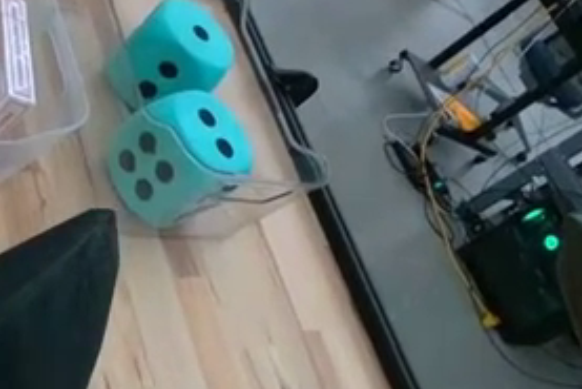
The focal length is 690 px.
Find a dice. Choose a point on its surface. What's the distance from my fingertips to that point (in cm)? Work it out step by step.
Where the fingertips would meet: at (341, 241), depth ≈ 10.9 cm
Dice: at (181, 152), depth ≈ 49.4 cm
Ahead = object depth − fingertip depth = 49.4 − 10.9 = 38.5 cm
Right of the fingertips ≈ -7.8 cm
Down from the fingertips ≈ 0.1 cm
Straight-line distance = √(ahead² + right² + down²) = √(38.5² + (-7.8)² + 0.1²) = 39.3 cm
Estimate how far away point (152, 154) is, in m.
0.508
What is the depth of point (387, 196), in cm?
300.2
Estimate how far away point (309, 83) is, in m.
0.834
